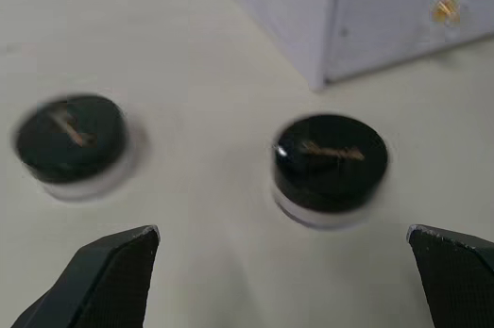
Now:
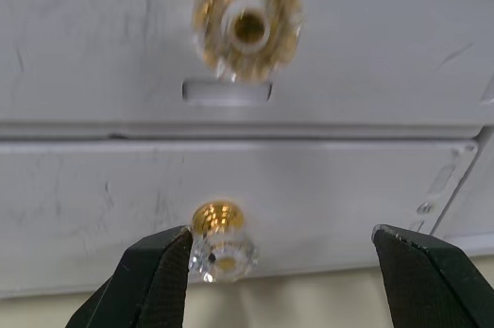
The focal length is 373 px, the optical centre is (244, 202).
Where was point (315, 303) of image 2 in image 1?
[467, 53]
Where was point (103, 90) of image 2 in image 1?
out of view
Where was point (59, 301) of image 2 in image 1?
[358, 77]
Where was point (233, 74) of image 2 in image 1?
out of view
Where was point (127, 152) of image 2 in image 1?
out of view
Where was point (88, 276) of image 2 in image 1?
[374, 58]
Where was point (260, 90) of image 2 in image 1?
out of view
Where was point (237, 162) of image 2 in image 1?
out of view
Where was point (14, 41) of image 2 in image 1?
out of view
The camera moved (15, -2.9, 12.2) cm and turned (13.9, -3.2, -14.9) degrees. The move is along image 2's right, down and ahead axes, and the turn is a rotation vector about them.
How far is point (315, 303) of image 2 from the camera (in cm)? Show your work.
Match in image 1: (467, 53)
Lens distortion: small
Corrected for the turn = (467, 53) rotated by (-13.9, 3.2, 14.9) degrees = (504, 209)
Disparity in x = 504 - 315 = 189 px
Pixels from centre = 504 - 244 = 260 px
Depth = (focal length * move right - pixels from centre * move ahead) / disparity = (373 * 15 - 260 * 12.2) / 189 = (5595 - 3172) / 189 = 2423 / 189 = 12.8 cm
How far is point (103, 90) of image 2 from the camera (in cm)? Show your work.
Match in image 1: out of view, so can't triangulate
Depth ≈ 7.5 cm
